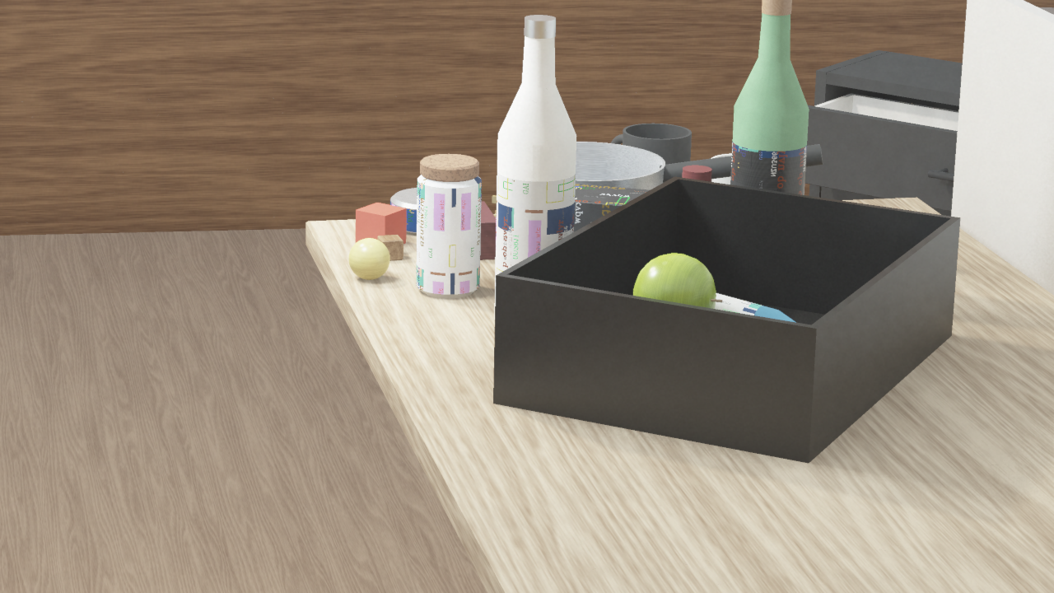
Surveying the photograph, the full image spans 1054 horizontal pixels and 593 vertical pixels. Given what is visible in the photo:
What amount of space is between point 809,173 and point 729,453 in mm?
1666

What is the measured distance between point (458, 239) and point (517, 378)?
1.069ft

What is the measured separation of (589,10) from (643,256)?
3.05 metres

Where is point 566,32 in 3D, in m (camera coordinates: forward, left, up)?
(5.580, -0.084, 0.565)

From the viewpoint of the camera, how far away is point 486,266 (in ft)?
8.98

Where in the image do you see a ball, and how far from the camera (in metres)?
(369, 259), 2.658 metres

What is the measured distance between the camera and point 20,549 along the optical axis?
3.91 meters

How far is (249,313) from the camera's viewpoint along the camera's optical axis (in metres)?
5.04

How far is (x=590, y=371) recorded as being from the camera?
227.7 centimetres

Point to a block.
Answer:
(380, 221)

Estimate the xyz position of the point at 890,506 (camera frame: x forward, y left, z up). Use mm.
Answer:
(2115, -295, -171)

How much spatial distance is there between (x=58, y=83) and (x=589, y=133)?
1.14 metres

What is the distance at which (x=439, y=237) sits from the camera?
8.542 ft

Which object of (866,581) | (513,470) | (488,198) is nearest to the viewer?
(866,581)

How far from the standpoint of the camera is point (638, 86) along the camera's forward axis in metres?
5.64

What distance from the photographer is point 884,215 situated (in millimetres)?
2540

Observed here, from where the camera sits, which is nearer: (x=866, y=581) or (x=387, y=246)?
(x=866, y=581)

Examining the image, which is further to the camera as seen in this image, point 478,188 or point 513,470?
point 478,188

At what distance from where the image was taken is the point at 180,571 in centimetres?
384.3
